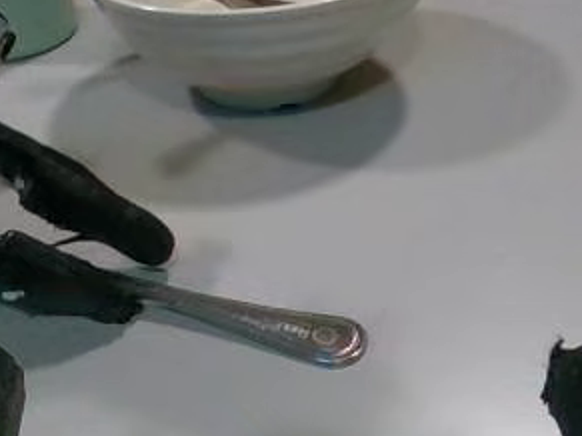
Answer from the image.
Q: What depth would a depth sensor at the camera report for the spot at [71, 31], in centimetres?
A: approximately 45.1 centimeters
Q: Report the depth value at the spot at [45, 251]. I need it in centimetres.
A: approximately 25.7 centimeters
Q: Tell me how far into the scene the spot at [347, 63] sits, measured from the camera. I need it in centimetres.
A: approximately 34.7 centimeters
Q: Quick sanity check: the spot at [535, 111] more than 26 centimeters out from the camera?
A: yep
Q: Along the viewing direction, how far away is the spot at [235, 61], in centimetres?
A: approximately 32.7 centimeters
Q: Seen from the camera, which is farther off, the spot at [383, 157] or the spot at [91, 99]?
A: the spot at [91, 99]
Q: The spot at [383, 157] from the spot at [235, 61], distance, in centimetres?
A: approximately 7.0 centimeters
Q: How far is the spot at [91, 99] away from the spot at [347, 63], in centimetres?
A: approximately 12.9 centimeters
